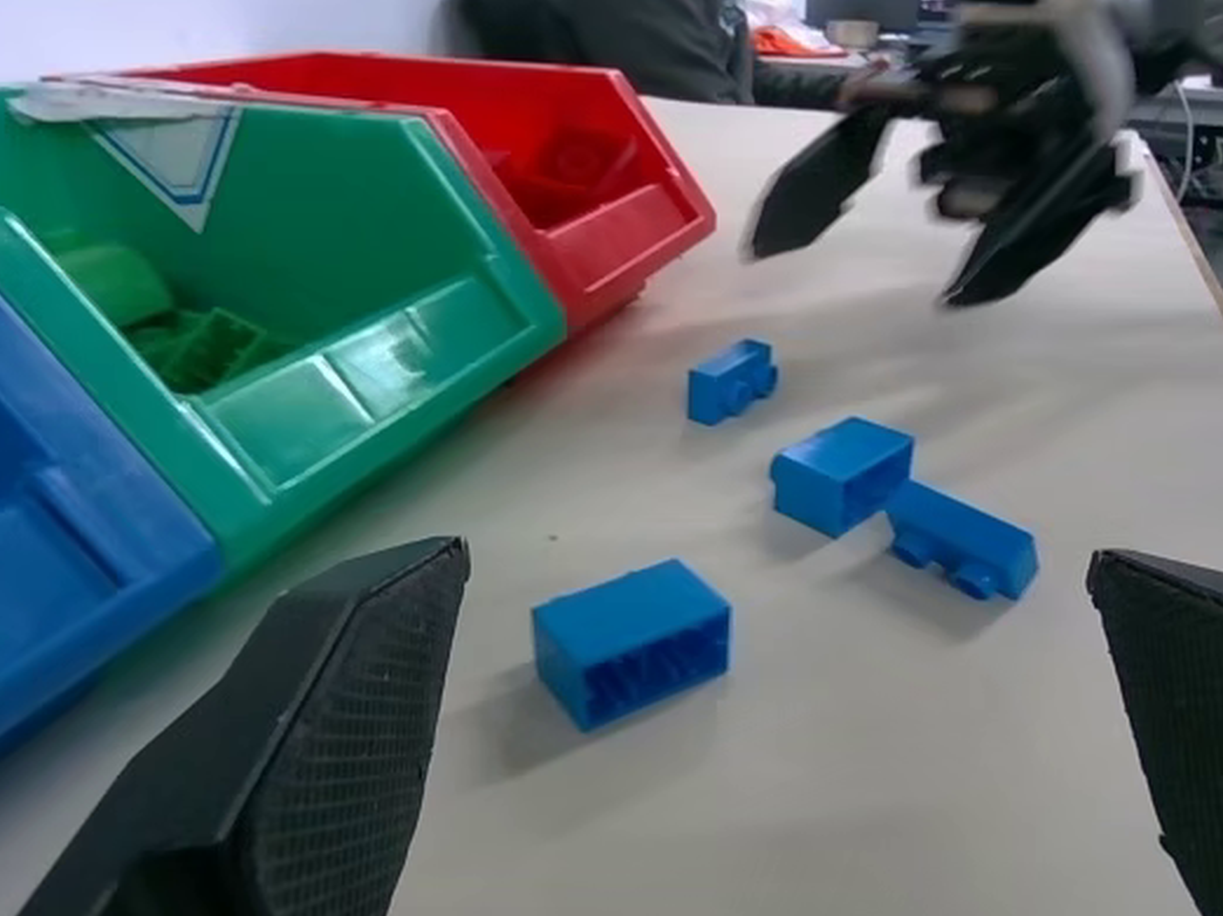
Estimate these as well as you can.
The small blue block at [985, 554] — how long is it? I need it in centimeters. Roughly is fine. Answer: 4 centimeters
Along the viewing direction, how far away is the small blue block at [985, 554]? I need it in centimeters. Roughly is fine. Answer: 20 centimeters
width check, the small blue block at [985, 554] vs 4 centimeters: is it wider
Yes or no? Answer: No
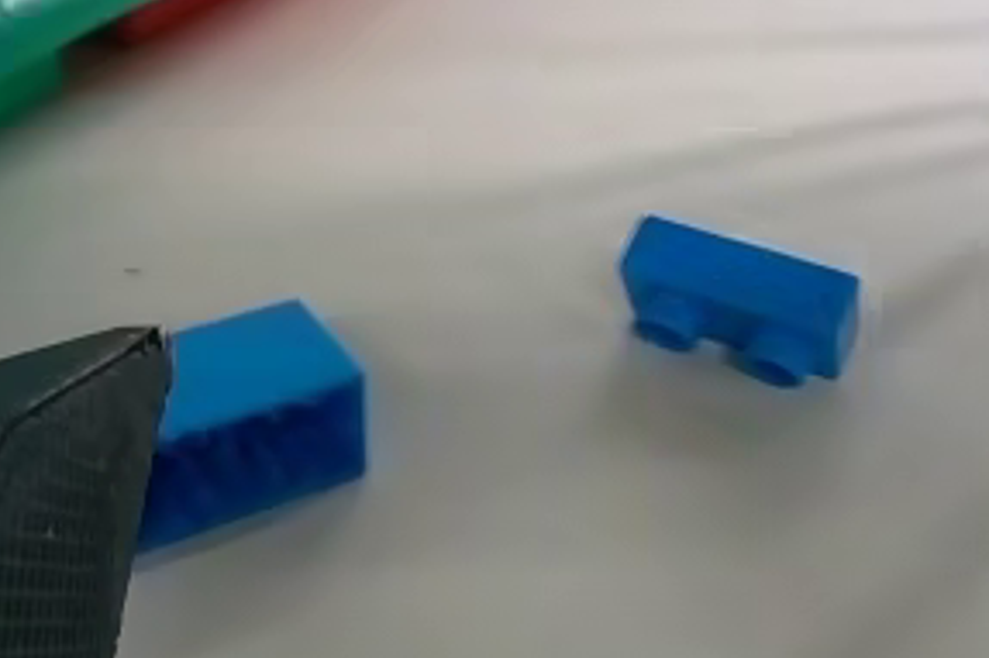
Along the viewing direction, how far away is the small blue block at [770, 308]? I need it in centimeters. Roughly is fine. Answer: 20 centimeters
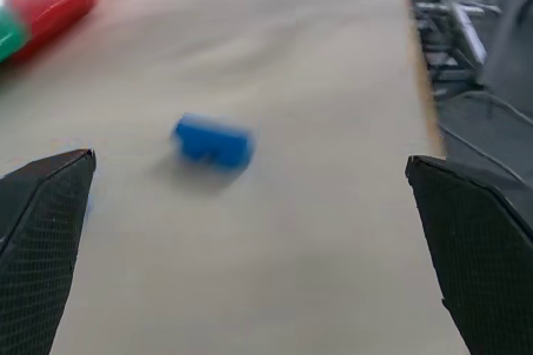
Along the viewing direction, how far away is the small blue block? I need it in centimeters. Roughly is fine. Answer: 20 centimeters
